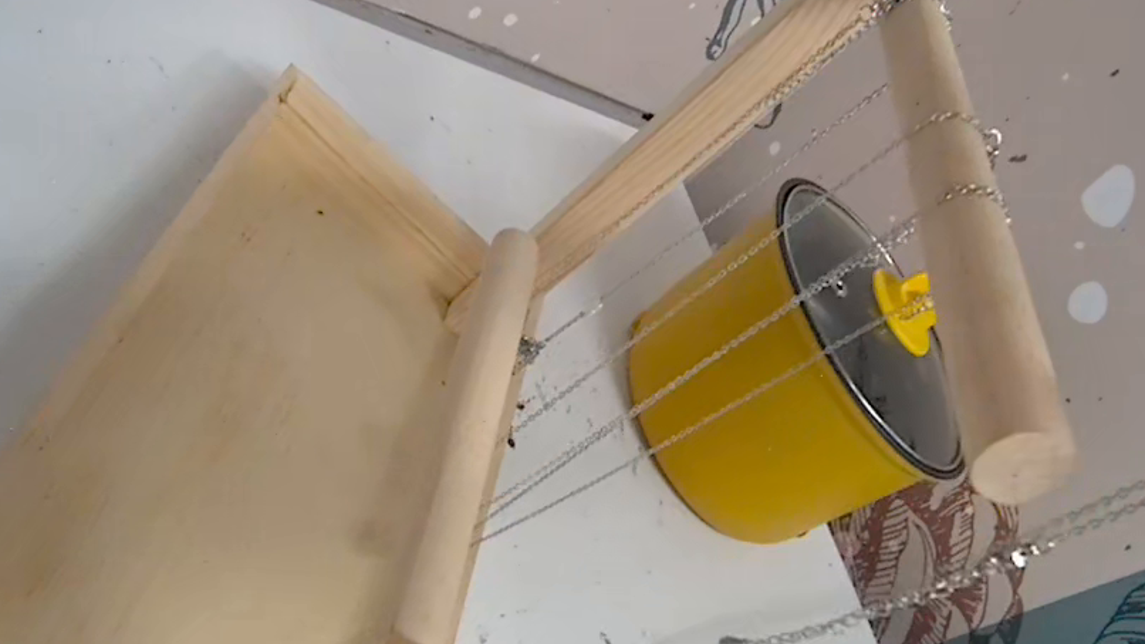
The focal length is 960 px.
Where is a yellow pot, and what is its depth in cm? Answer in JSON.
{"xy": [756, 407], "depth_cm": 48.8}
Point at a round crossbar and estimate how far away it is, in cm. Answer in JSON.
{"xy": [968, 199], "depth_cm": 20.9}
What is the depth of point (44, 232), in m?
0.336
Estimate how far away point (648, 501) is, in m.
0.521
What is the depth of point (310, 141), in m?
0.413
